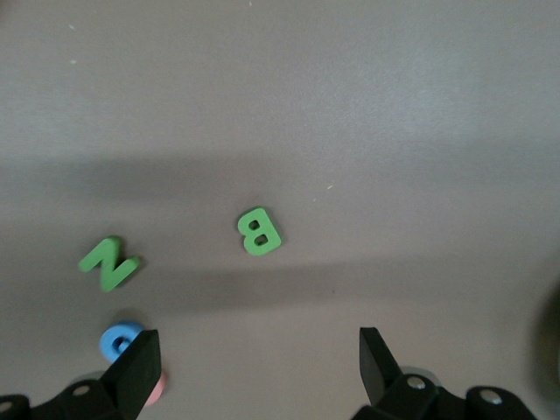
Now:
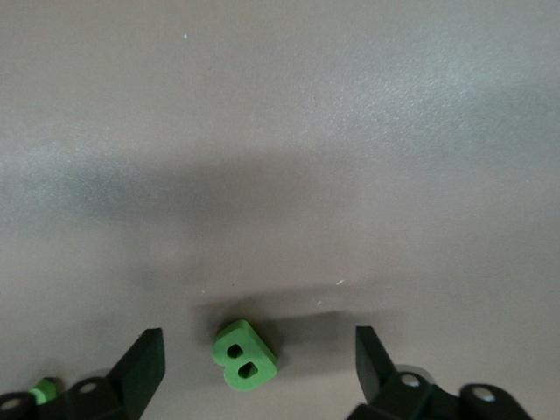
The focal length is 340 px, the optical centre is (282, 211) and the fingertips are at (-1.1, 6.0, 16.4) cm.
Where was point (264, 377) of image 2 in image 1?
[272, 246]
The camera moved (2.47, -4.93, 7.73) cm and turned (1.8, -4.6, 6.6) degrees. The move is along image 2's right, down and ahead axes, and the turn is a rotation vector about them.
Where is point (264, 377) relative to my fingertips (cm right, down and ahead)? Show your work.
Match in image 1: (272, 246)
Lens distortion: small
With the camera's turn undone = (272, 246) rotated by (-1.8, 4.6, -6.6) degrees = (304, 256)
Shift in y = 256 − 377 = -121 px
Pixels from centre = 256 − 211 = 45 px
Depth = (focal length × move down − pixels from centre × move ahead) ÷ shift = (340 × (-4.93) − 45 × 7.73) ÷ (-121) = (-1676.2 − 347.85) ÷ (-121) = -2024.05 ÷ (-121) = 16.7 cm
Right of the camera = (x − centre x) × depth ÷ focal length = (264 − 282) × 16.7 ÷ 340 = -0.9 cm
Down from the camera = (y − centre y) × depth ÷ focal length = (377 − 211) × 16.7 ÷ 340 = 8.2 cm
From the fingertips = (right, down, depth) − fingertips = (-0.9, 8.2, 16.7) − (-1.1, 6.0, 16.4) = (0.2, 2.2, 0.3) cm
Would the fingertips close on that exact spot? no
